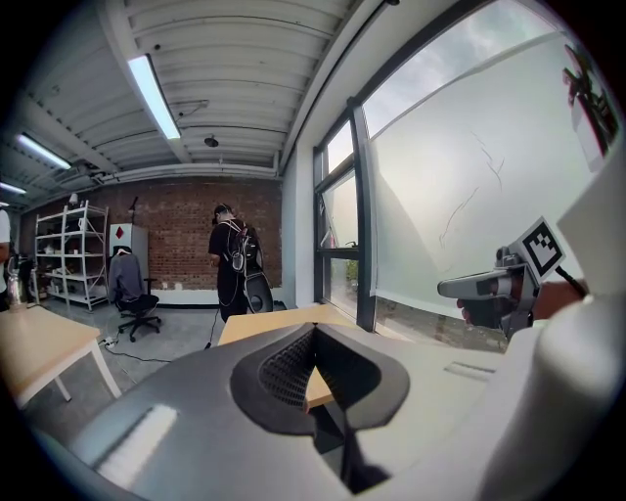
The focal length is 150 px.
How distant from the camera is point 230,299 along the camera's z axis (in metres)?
1.215

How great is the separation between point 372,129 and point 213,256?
5.935 feet

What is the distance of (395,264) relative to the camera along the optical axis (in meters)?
0.914

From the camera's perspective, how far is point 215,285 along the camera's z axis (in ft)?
8.107

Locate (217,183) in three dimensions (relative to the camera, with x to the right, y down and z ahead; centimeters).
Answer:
(-184.9, -129.5, 244.7)

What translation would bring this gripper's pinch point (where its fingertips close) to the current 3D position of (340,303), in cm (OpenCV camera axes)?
(34.3, 61.7, 163.5)

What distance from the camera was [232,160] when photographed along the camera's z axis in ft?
8.261

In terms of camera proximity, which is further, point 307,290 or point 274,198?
point 274,198

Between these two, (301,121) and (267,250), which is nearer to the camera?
(301,121)

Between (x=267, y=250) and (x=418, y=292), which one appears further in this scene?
(x=267, y=250)

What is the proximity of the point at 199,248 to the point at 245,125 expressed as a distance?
2.221m

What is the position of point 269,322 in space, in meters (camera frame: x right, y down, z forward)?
(-0.222, 0.377, 0.703)

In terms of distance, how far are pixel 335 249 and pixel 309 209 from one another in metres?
0.707

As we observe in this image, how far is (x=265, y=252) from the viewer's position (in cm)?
282.6

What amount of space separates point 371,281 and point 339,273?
0.744 m

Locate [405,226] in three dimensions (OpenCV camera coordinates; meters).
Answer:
(0.585, -0.146, 0.834)

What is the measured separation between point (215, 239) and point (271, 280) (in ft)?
6.030

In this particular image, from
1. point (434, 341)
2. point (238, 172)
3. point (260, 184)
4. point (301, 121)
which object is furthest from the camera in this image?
point (260, 184)

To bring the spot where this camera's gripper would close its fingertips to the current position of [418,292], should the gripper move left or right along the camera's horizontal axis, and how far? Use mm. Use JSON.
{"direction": "right", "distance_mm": 617}

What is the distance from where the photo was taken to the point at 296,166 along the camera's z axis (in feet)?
6.071

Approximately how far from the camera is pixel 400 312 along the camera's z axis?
35.62 inches

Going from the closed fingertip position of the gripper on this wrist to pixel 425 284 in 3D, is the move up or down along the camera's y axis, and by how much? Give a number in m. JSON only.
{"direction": "down", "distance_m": 0.142}

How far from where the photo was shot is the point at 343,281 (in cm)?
169.8

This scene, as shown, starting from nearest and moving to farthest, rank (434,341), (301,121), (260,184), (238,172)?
(434,341) < (301,121) < (238,172) < (260,184)

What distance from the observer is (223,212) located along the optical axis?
4.496ft

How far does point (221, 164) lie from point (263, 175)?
0.836 metres

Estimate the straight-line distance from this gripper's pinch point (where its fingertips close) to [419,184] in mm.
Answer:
967
